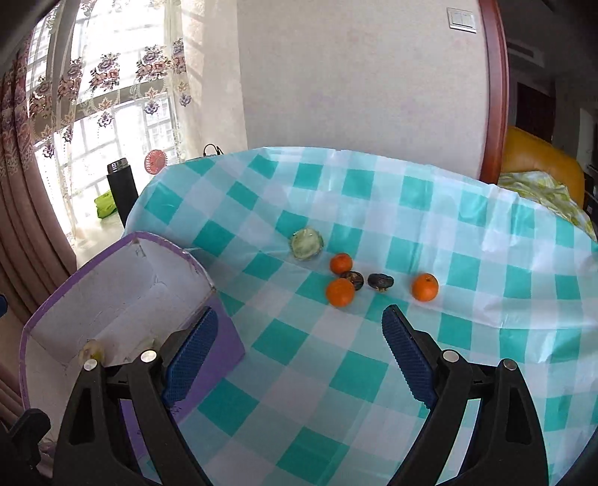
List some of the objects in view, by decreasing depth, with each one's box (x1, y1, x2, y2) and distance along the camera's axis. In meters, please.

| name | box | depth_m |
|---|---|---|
| pink round fan | [144, 150, 167, 175] | 0.633 |
| black bottle | [107, 158, 138, 227] | 0.377 |
| orange fruit | [330, 253, 353, 275] | 0.368 |
| dark brown mushroom | [340, 271, 364, 291] | 0.348 |
| dark brown mushroom | [367, 273, 394, 292] | 0.331 |
| orange fruit | [326, 278, 355, 307] | 0.314 |
| orange fruit | [411, 273, 439, 302] | 0.306 |

